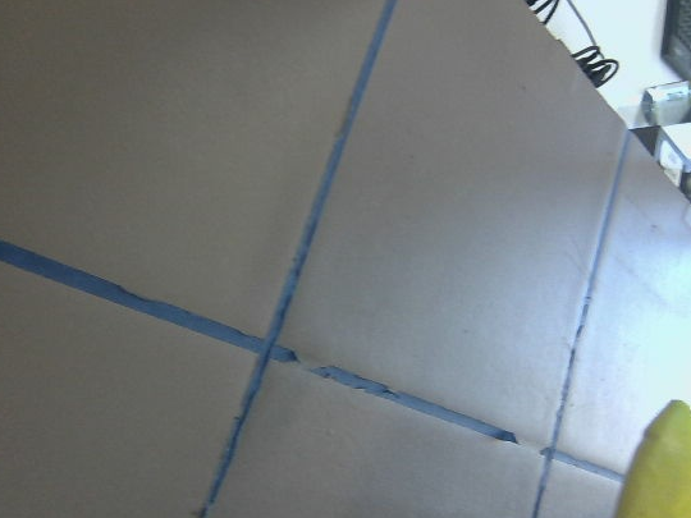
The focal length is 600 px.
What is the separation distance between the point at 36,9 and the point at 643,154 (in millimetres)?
614

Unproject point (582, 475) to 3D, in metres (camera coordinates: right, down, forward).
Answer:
(0.245, 0.223, 0.623)

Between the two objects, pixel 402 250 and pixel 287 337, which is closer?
pixel 287 337

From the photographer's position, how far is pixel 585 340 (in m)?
0.61

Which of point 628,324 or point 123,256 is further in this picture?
point 628,324

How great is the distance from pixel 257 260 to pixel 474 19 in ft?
0.93

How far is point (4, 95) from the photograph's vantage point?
294mm

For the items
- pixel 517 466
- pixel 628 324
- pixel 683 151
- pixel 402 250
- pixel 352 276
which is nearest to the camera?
pixel 352 276

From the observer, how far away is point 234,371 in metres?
0.38

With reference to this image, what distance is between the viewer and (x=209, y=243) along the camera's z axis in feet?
1.19

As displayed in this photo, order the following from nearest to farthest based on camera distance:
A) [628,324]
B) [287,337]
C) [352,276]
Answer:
[287,337] → [352,276] → [628,324]

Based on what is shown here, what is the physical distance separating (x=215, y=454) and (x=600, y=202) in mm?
464

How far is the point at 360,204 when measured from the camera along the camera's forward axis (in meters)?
0.43

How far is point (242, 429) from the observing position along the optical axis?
0.38m

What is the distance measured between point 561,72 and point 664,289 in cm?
30.8

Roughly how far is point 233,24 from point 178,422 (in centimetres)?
24.6

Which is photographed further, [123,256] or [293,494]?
[293,494]

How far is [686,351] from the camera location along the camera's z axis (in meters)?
0.75

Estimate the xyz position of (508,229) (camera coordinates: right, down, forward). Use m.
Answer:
(0.146, -0.026, 0.535)

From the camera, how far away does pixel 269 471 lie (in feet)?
1.30

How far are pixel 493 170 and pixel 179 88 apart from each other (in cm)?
28.4

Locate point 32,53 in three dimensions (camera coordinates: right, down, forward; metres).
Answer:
(-0.161, -0.106, 0.300)

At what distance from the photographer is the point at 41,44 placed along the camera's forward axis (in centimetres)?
30.3
